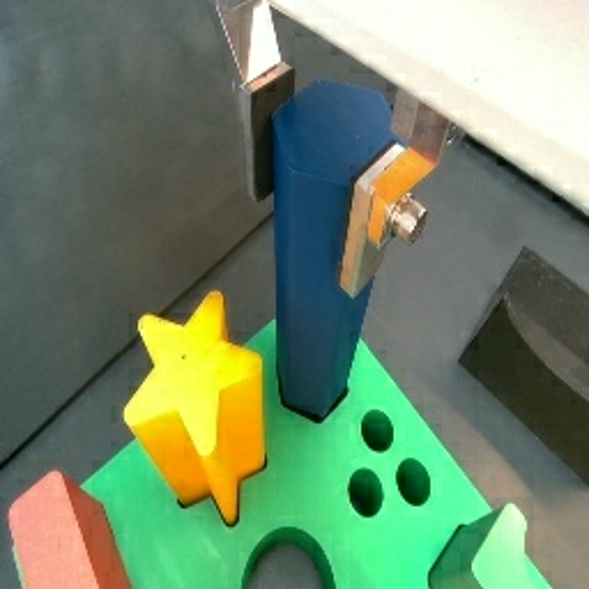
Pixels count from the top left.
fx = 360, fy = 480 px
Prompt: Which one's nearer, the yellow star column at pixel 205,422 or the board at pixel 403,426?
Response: yellow star column

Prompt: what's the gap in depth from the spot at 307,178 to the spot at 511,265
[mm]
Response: 222

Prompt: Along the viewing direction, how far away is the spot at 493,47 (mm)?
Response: 64

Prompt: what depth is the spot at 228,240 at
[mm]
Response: 354

